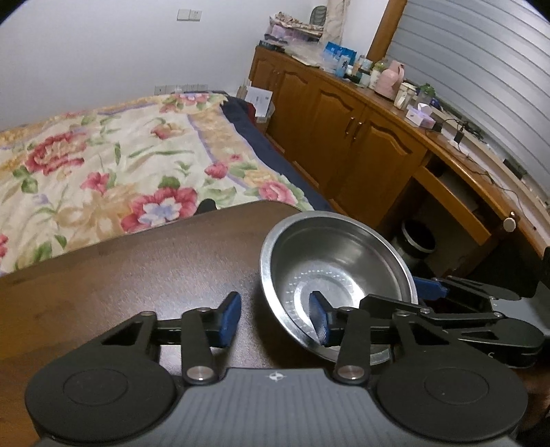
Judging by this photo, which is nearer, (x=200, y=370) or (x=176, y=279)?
(x=200, y=370)

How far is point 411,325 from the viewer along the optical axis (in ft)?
0.284

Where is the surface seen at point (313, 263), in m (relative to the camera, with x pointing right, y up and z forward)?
(0.030, -0.021, 0.217)

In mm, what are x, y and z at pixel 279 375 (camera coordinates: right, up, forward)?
(0, -36, 60)

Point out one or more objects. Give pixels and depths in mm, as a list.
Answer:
- dark tabletop (137,275): 179 mm
- steel bowl (339,275): 218 mm
- wooden cabinet (344,131): 1220 mm

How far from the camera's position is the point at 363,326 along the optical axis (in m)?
0.087

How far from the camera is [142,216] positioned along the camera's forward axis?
555 mm

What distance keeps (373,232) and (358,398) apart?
0.179 metres

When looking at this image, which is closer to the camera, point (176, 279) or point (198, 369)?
point (198, 369)

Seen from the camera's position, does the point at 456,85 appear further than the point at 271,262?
Yes

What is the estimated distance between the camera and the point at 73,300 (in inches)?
5.73

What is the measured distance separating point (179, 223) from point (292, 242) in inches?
4.09

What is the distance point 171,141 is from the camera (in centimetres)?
77.2

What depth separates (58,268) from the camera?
0.155m

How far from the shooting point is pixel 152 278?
0.181 metres

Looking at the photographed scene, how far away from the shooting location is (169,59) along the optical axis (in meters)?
1.350

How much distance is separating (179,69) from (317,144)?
115.5cm

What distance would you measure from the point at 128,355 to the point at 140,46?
1914mm
